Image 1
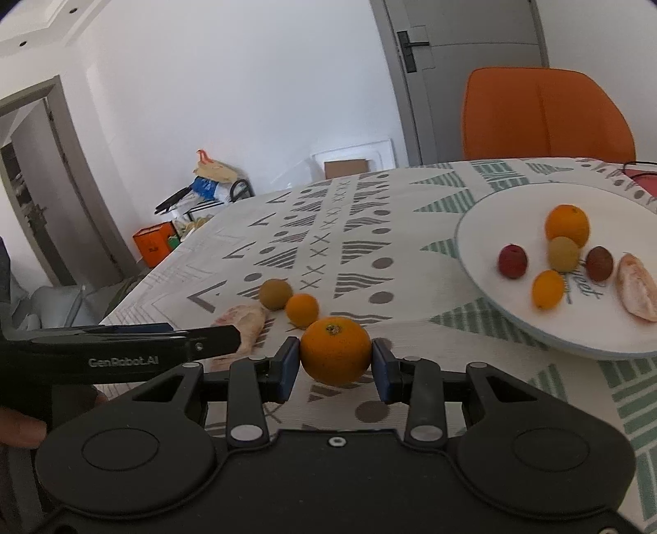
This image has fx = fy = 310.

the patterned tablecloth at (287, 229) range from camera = 15.1 inches
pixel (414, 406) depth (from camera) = 2.7 inches
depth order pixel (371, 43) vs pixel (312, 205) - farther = Pixel (371, 43)
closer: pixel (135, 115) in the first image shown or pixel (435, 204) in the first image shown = Pixel (435, 204) in the first image shown
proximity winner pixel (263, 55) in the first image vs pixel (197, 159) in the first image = Pixel (263, 55) in the first image
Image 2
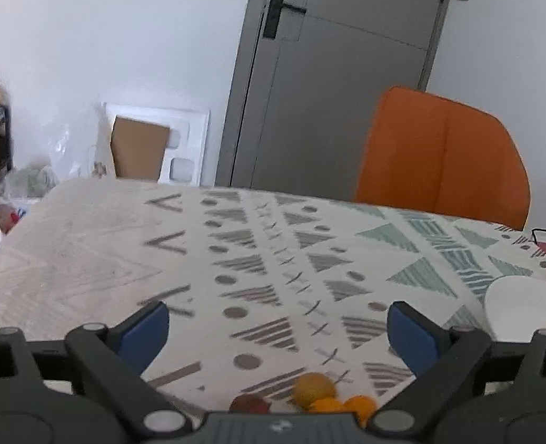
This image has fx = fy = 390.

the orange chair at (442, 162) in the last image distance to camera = 32.5 inches
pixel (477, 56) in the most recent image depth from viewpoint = 52.2 inches
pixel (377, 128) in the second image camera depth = 28.4 inches
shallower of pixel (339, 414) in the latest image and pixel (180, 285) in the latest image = Pixel (339, 414) in the latest image
